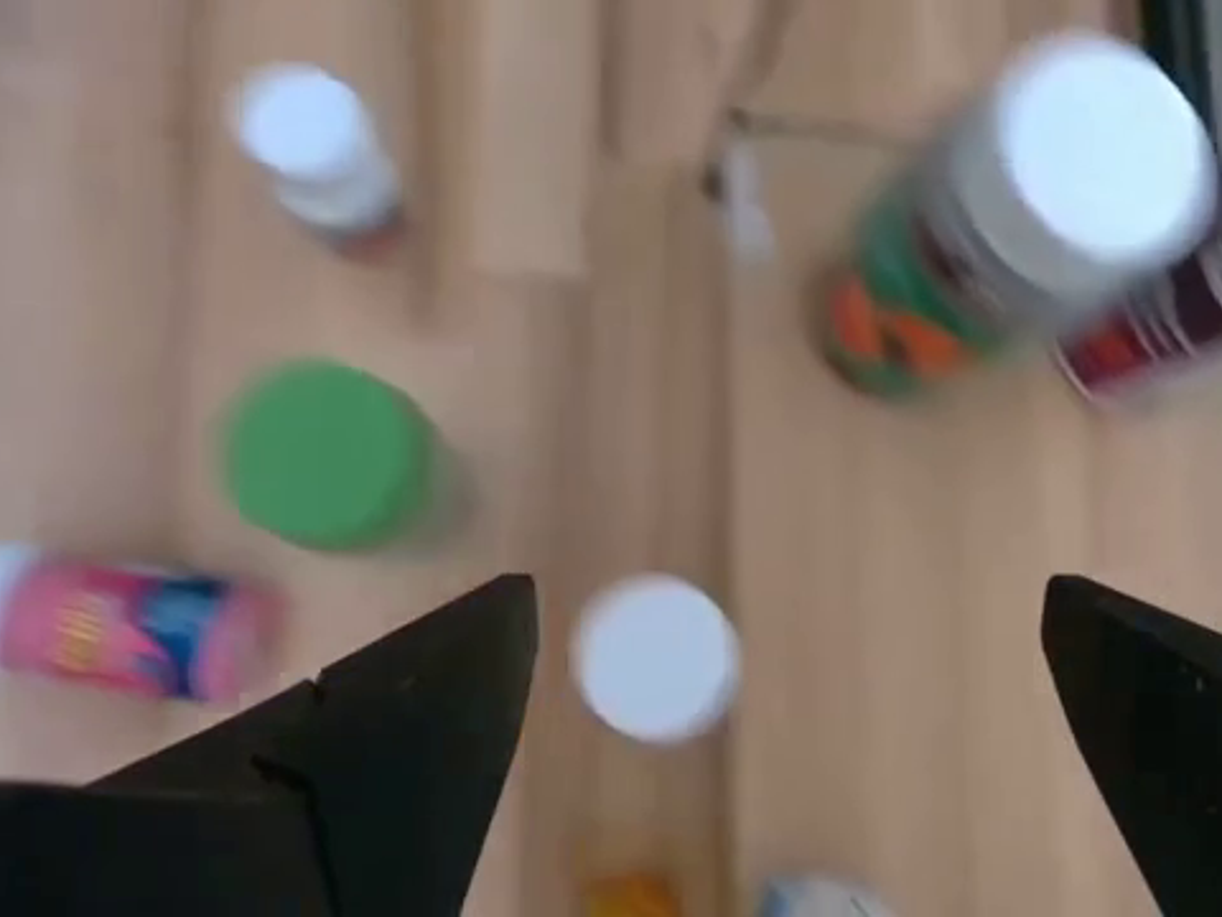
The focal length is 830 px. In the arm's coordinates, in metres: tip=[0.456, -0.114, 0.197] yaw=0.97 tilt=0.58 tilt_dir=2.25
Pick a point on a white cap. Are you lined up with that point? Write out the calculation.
White cap: at (655, 653)
Going straight down, the gripper lands at: (675, 617)
Error right in the picture ≈ -0.005 m
Error up in the picture ≈ -0.010 m
Picture right, in the arm's axes = (cos(yaw), sin(yaw)) = (cos(0.97), sin(0.97)) = (0.565, 0.825)
Picture up, in the arm's axes = (-sin(yaw), cos(yaw)) = (-0.825, 0.565)
Move = error right * picture right + error up * picture up = -0.005 * (0.565, 0.825) + (-0.010) * (-0.825, 0.565) = (0.005, -0.010) m
Goal = tip + move = (0.456, -0.114) + (0.005, -0.010) = (0.461, -0.124) m
Length of the move = sqrt(0.005^2 + (-0.010)^2) = 0.011 m
Lined up (within 0.02 m)? 0.011 < 0.02, so yes
